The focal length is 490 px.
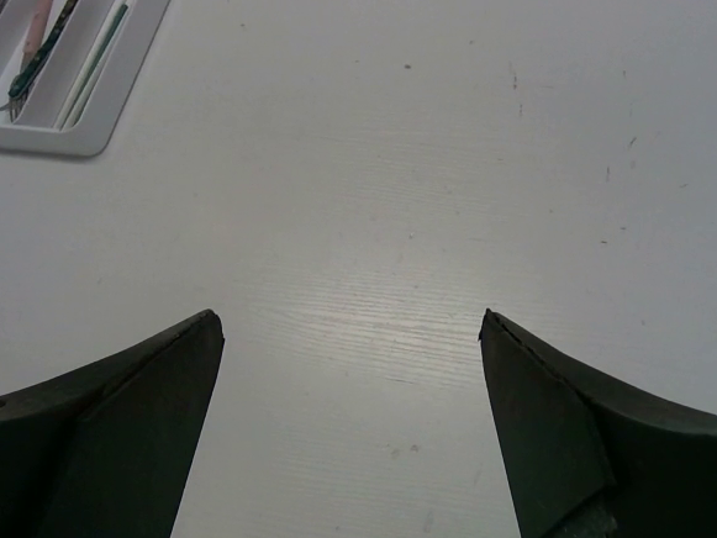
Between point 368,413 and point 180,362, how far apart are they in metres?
0.29

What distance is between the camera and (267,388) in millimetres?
404

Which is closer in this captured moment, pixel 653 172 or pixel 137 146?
pixel 653 172

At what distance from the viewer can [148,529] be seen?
0.10 m

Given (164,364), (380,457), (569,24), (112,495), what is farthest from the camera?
(569,24)

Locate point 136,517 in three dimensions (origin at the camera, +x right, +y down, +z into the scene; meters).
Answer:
(-0.044, 0.050, 0.097)

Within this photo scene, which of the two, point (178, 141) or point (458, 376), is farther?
point (178, 141)

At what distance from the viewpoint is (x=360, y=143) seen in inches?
18.90

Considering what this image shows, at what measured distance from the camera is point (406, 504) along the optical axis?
1.170ft

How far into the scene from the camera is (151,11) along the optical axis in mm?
574

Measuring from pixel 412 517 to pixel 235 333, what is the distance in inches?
8.18

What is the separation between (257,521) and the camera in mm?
367

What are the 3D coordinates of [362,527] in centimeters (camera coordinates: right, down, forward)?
(0.3, 19.1, 35.5)

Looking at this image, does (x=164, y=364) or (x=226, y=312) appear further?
(x=226, y=312)

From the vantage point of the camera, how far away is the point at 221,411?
402 millimetres

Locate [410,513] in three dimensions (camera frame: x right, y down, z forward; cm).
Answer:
(3.8, 18.1, 35.4)

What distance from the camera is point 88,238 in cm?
48.4

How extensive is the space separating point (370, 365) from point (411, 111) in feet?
0.85

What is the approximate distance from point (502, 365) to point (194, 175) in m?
0.44

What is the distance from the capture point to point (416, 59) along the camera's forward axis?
0.51 metres

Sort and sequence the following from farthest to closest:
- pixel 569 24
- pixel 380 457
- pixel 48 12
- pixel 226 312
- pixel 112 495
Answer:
1. pixel 48 12
2. pixel 569 24
3. pixel 226 312
4. pixel 380 457
5. pixel 112 495

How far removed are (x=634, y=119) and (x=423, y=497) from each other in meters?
0.39

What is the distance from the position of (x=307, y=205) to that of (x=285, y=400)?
0.18 meters
